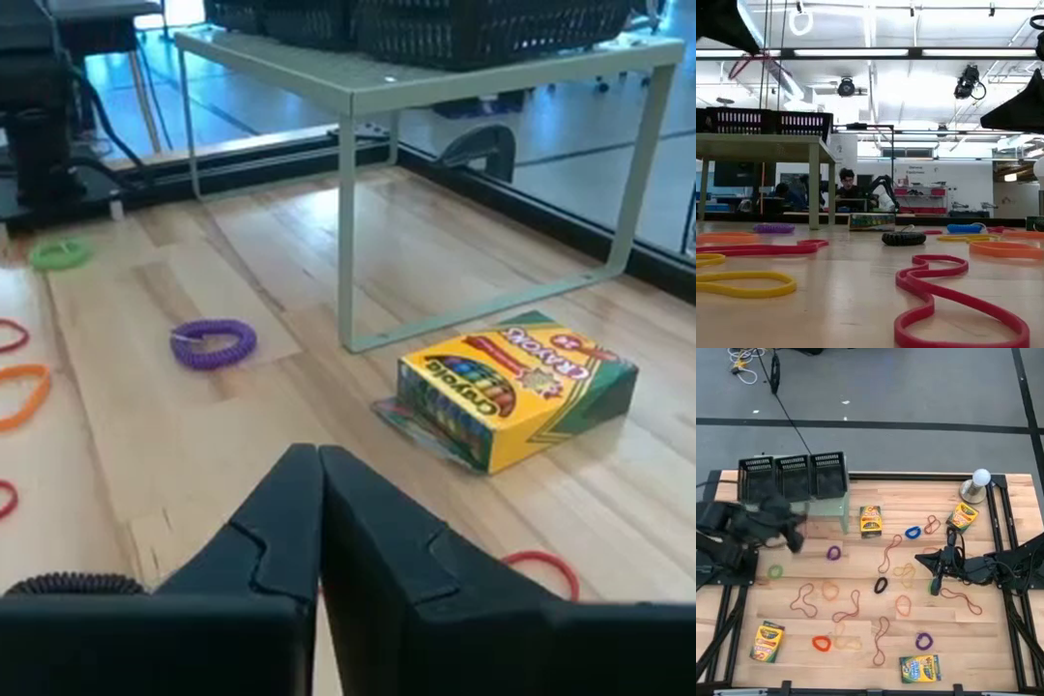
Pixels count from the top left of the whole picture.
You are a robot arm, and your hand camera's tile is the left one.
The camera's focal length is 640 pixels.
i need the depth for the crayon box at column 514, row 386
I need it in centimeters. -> Around 31.3 centimeters.
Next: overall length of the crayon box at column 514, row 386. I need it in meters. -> My estimate is 0.107 meters.
